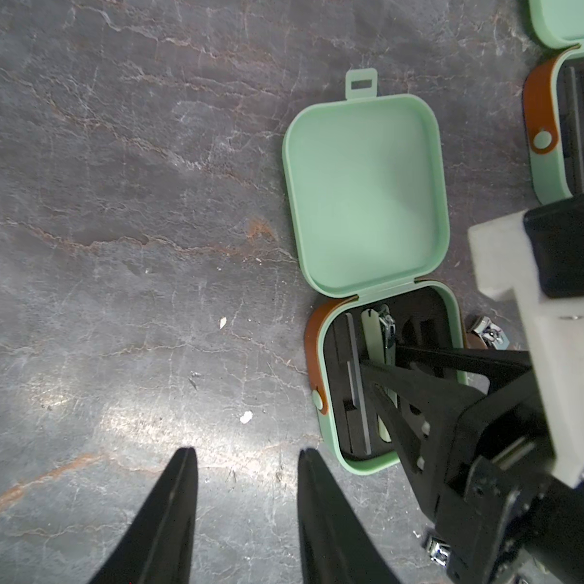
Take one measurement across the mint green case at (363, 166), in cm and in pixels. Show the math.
Physical size ≈ 14.2 cm
Opposite edges: (352, 70), (379, 300)
Size in the image = sqrt((379 - 352)^2 + (300 - 70)^2) = 232 px
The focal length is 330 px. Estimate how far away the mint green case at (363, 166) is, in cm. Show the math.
Depth = focal length * physical size / size in the image = 330 * 14.2 / 232 = 20.2 cm
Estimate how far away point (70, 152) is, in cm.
17.6
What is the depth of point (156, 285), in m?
0.191
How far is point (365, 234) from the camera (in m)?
0.218
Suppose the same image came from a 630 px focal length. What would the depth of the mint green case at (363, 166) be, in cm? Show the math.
Depth = focal length * physical size / size in the image = 630 * 14.2 / 232 = 38.6 cm
